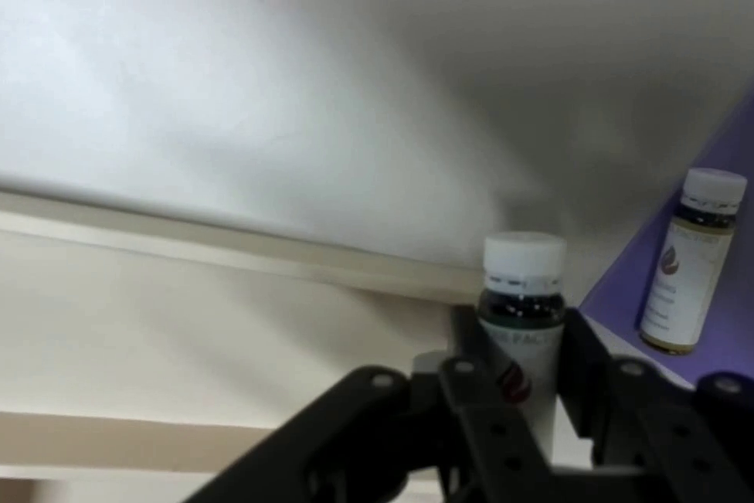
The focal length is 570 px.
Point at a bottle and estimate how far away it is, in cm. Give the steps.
Location: (702, 225)
Endpoints: (662, 350), (720, 170)
Apparent span = √((720 - 662)² + (350 - 170)²) = 189 px
Physical span ≈ 7.6 cm
Depth = focal length × physical span / apparent span = 570 × 7.6 / 189 = 22.9 cm
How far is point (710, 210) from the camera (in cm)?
22.0
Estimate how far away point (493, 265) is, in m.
0.160
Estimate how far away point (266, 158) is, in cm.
19.5
